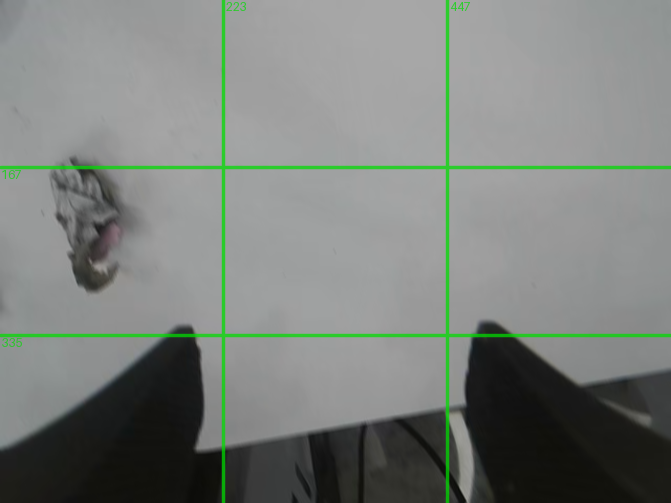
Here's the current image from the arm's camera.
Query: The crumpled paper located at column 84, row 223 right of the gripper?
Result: nope
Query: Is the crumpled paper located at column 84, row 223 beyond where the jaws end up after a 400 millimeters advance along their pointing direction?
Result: nope
